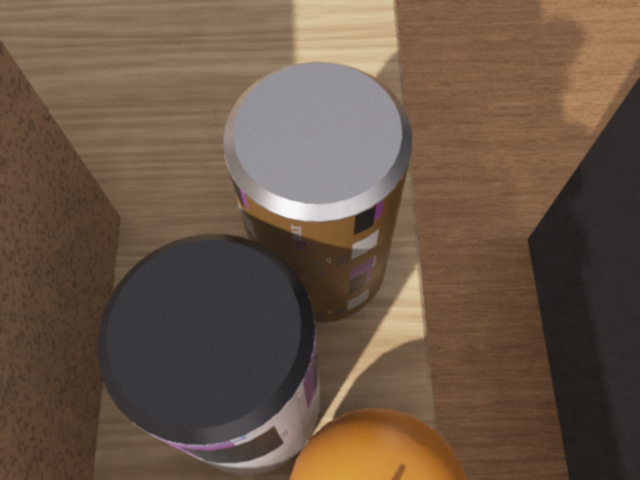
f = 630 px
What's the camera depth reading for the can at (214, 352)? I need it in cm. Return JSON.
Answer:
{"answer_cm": 18.5}
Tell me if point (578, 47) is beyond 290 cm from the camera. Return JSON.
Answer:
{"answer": false}
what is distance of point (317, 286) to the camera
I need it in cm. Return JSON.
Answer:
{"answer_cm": 26.3}
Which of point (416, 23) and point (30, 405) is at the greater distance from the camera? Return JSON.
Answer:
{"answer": "point (416, 23)"}
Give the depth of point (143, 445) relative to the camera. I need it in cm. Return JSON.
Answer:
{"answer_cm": 29.2}
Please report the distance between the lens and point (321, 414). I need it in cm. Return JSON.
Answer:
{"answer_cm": 29.6}
